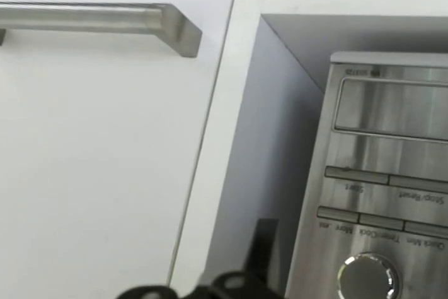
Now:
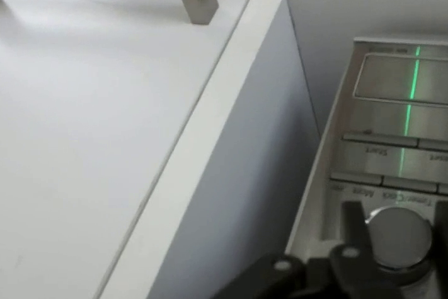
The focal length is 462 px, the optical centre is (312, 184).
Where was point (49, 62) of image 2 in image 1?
[70, 106]
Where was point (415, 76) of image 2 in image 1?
[388, 104]
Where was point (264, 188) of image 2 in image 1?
[274, 187]
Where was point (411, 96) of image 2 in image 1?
[384, 127]
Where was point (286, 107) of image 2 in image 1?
[282, 108]
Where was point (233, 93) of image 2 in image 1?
[228, 140]
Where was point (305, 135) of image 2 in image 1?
[307, 112]
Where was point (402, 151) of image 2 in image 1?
[375, 188]
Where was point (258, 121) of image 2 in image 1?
[256, 143]
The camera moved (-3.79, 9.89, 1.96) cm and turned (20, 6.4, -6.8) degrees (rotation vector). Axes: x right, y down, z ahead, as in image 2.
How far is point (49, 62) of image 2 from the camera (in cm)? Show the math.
Match in image 1: (70, 106)
Lens distortion: small
Corrected for the turn = (70, 106) rotated by (-20, -6.4, 6.8) degrees = (4, 236)
Shift in y = 236 - 62 = 174 px
Pixels from centre = 236 - 184 = 52 px
Depth = (focal length · move down - pixels from centre · move ahead) / shift = (462 · 9.89 - 52 · 1.96) / 174 = (4569.18 - 101.92) / 174 = 4467.26 / 174 = 25.7 cm
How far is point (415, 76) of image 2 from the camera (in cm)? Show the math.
Match in image 1: (388, 104)
Lens distortion: small
Corrected for the turn = (388, 104) rotated by (-20, -6.4, 6.8) degrees = (335, 273)
Shift in y = 273 - 76 = 197 px
Pixels from centre = 273 - 184 = 89 px
Depth = (focal length · move down - pixels from centre · move ahead) / shift = (462 · 9.89 - 89 · 1.96) / 197 = (4569.18 - 174.44) / 197 = 4394.74 / 197 = 22.3 cm
